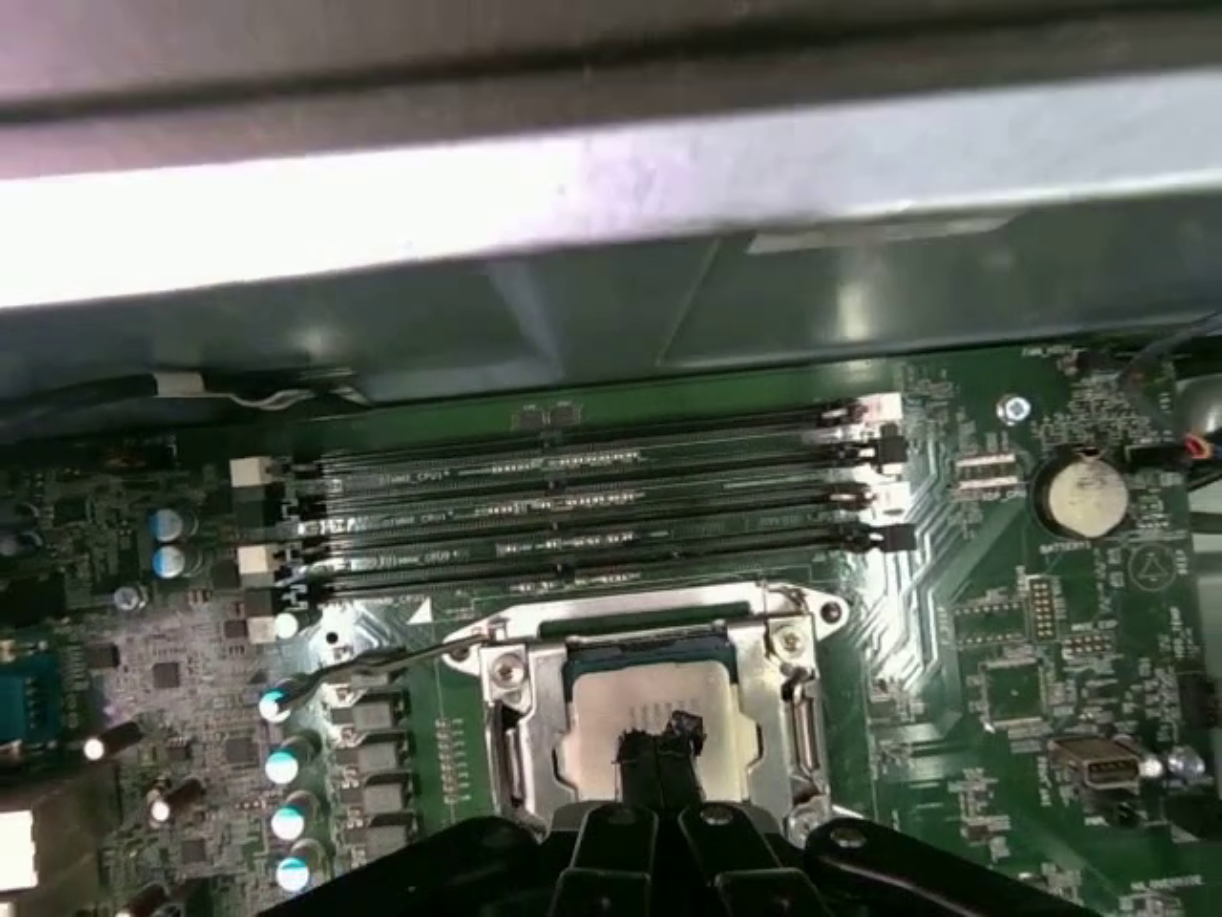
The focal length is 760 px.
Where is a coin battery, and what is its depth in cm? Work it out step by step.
Location: (1081, 497)
Endpoints: (1035, 496), (1129, 496)
Apparent size = 1129 - 1035 = 94 px
Actual size ≈ 2.3 cm
Distance = focal length × actual size / apparent size = 760 × 2.3 / 94 = 18.6 cm
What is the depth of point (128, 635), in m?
0.19
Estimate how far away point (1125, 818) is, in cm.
18.9
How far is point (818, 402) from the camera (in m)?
0.19
